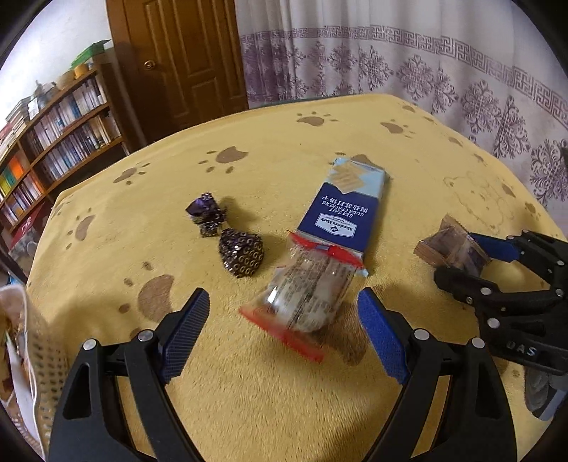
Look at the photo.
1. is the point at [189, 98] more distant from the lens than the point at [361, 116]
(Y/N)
Y.
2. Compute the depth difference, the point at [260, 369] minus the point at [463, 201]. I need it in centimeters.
About -6.8 cm.
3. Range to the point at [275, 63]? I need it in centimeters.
About 91.2 cm.
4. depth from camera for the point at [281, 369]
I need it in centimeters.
About 11.4 cm.
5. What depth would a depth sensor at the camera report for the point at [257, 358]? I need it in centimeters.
About 12.0 cm.
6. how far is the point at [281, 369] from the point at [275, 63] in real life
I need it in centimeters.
About 127.2 cm.
